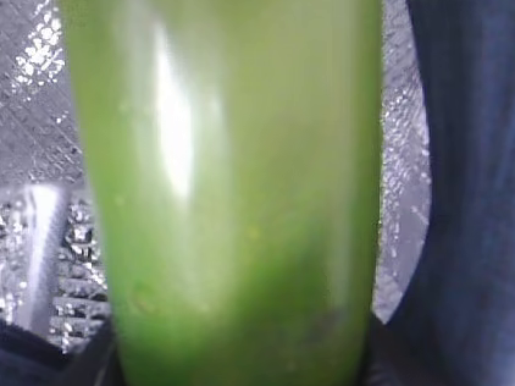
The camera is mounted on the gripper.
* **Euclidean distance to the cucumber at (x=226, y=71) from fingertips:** 67 mm.
